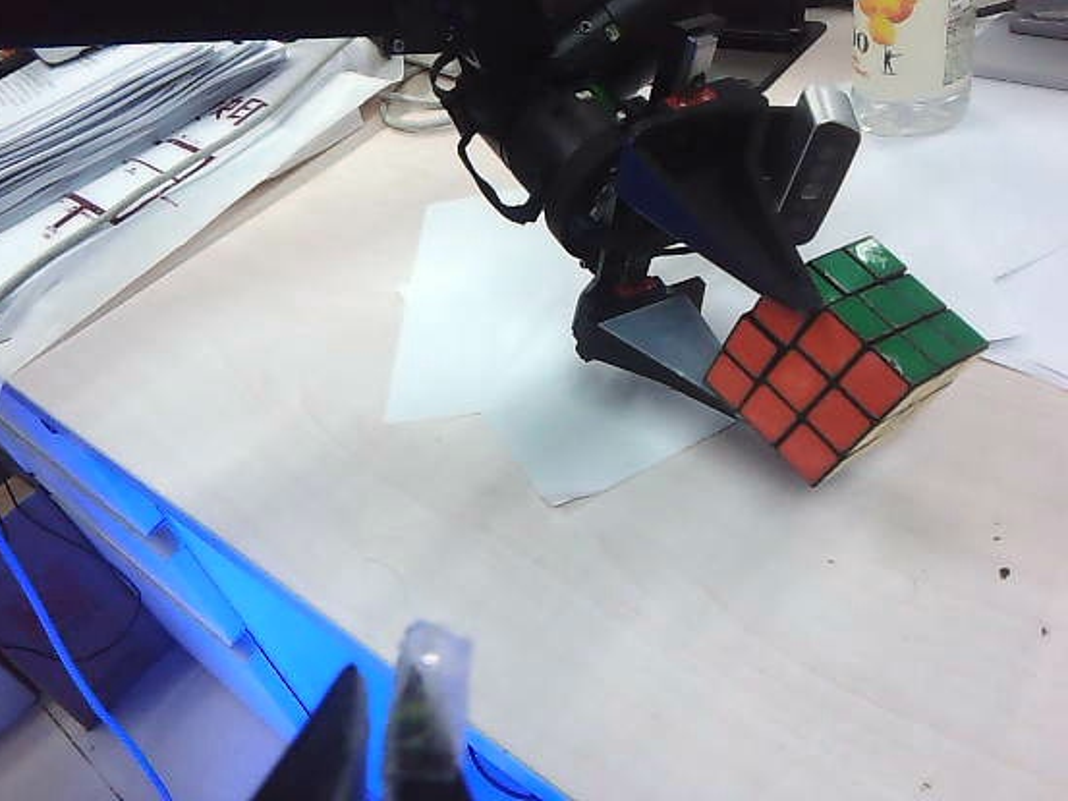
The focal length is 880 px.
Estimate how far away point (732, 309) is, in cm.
45.1
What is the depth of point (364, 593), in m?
0.376
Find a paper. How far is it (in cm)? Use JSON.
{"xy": [485, 342], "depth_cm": 48.1}
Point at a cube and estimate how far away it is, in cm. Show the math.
Pixel: (821, 381)
Endpoints: (762, 434), (916, 280)
Size in pixels = sqrt((916 - 762)^2 + (434 - 280)^2) = 218 px
Real size ≈ 7.7 cm
Distance from the camera = focal length * real size / size in pixels = 880 * 7.7 / 218 = 31.1 cm
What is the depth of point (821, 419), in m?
0.312
